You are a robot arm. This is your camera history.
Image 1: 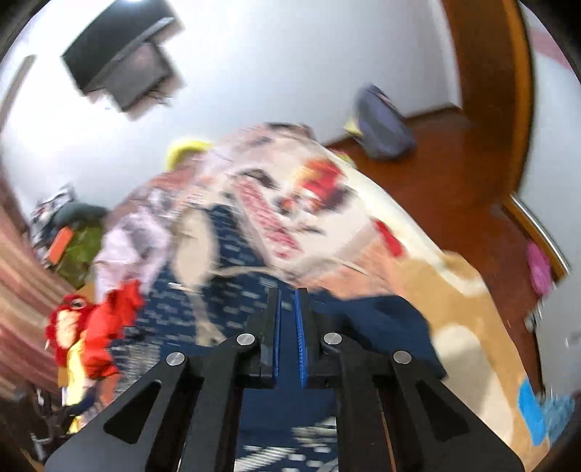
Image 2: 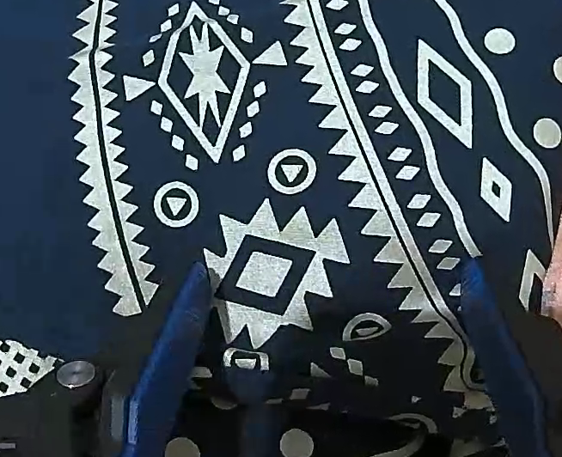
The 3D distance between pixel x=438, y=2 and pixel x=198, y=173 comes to 7 cm.
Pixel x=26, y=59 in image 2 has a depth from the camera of 14 cm.
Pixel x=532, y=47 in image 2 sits 12 cm from the camera.
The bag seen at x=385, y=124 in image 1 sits 105 cm from the camera.
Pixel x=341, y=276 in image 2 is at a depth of 11 cm.
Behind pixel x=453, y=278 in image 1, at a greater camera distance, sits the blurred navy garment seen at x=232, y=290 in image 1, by 8 cm.
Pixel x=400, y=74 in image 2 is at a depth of 12 cm.
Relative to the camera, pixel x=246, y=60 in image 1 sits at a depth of 92 cm.
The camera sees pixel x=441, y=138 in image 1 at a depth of 111 cm.
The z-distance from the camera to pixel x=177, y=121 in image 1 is 109 cm.
